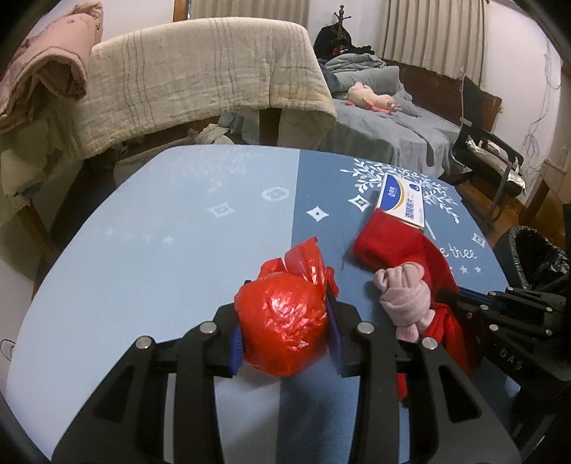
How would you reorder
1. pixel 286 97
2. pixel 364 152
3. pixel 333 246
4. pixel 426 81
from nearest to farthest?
pixel 333 246, pixel 286 97, pixel 364 152, pixel 426 81

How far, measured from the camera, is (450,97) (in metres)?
1.600

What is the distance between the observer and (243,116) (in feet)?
5.529

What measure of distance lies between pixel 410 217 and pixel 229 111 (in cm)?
47.9

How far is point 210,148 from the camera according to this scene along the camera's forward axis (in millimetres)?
355

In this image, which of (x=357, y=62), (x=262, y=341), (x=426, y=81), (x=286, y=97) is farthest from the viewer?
(x=426, y=81)

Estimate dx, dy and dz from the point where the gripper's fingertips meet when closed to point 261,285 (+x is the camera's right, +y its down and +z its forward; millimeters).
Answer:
(-11, -13, -37)

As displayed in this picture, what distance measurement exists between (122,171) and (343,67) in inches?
75.71

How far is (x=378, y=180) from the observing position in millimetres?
304

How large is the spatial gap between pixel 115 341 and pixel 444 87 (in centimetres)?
303.1

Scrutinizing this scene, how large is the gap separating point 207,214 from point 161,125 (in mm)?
360

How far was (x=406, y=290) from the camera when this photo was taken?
0.437ft

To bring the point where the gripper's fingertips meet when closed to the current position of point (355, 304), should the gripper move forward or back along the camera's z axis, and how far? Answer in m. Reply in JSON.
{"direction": "forward", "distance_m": 0.027}

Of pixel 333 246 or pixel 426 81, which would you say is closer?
pixel 333 246

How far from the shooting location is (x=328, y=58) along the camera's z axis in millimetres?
1390

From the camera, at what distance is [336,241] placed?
0.206 m

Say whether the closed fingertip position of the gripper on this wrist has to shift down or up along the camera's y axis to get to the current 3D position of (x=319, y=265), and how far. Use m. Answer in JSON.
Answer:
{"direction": "up", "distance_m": 0.018}

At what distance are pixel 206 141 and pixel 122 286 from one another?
5.861 ft

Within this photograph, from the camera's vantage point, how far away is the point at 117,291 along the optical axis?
0.145 m

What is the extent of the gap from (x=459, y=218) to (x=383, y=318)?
0.761 feet

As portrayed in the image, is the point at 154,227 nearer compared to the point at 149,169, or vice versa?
the point at 154,227

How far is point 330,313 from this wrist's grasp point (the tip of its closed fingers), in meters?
0.044

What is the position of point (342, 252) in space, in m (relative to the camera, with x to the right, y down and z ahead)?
(0.050, 0.017, 0.196)

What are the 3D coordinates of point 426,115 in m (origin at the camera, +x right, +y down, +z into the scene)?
(1.289, -1.105, 1.509)

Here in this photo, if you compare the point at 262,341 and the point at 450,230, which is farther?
the point at 450,230

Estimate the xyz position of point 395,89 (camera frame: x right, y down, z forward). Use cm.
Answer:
(82.0, -109.8, 124.0)

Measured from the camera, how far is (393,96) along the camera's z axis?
50.07 inches
